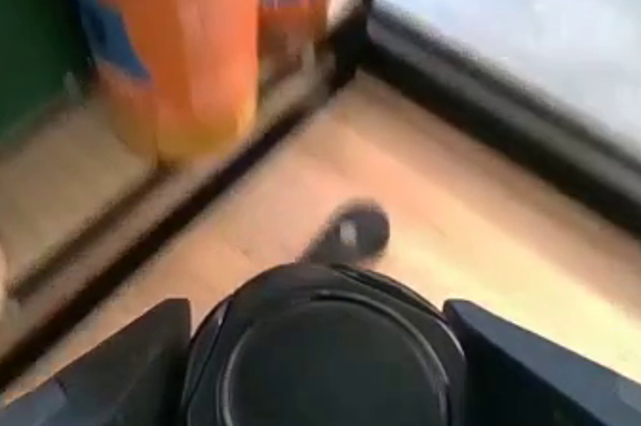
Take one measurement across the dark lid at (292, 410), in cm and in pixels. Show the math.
Real size ~ 3.9 cm
Endpoints: (185, 410), (466, 410)
Size in the image = 466 - 185 = 281 px
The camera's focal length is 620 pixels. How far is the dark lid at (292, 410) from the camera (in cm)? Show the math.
Distance = focal length * real size / size in the image = 620 * 3.9 / 281 = 8.6 cm
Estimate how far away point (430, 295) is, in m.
0.212
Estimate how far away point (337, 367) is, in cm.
8.7
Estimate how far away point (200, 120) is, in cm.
17.3
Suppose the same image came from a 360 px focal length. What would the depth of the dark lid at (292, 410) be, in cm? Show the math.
Distance = focal length * real size / size in the image = 360 * 3.9 / 281 = 5.0 cm
